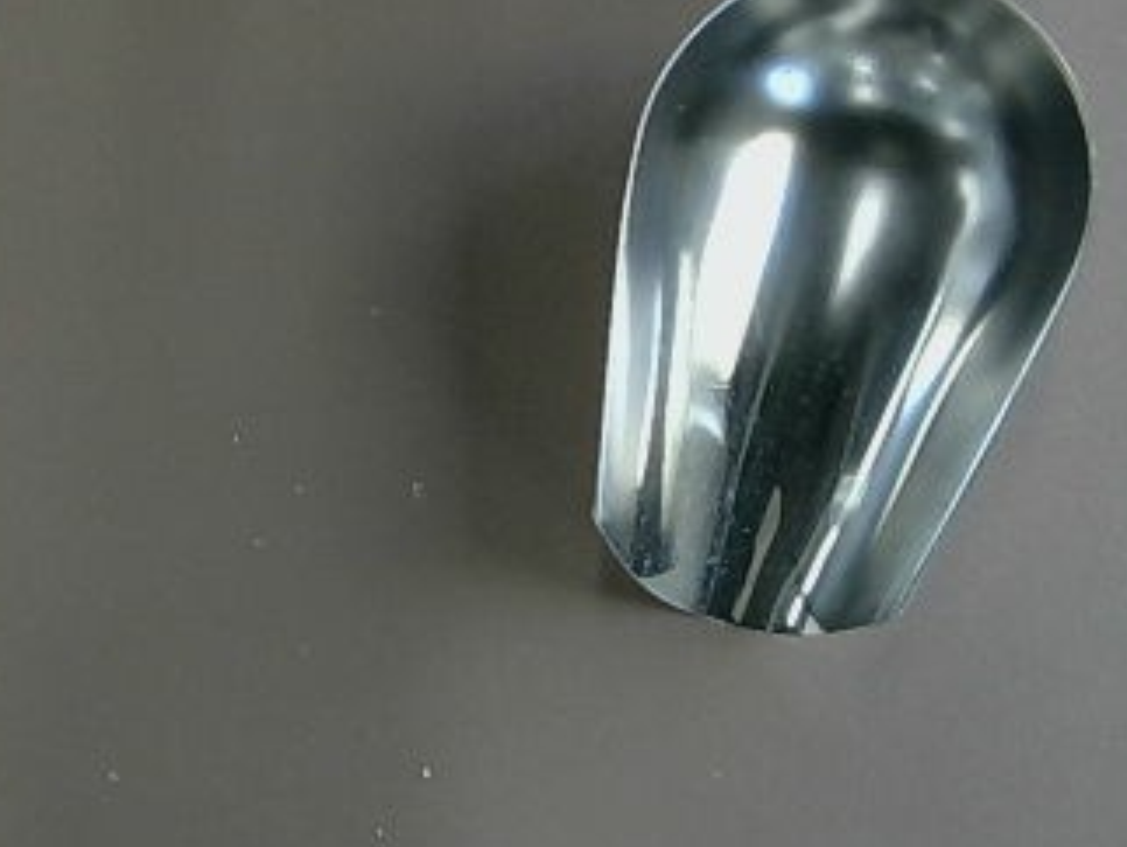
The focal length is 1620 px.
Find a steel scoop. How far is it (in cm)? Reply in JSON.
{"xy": [831, 334], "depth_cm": 35.8}
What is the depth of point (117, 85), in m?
0.386
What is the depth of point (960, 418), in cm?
34.6
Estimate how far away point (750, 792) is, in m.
0.358
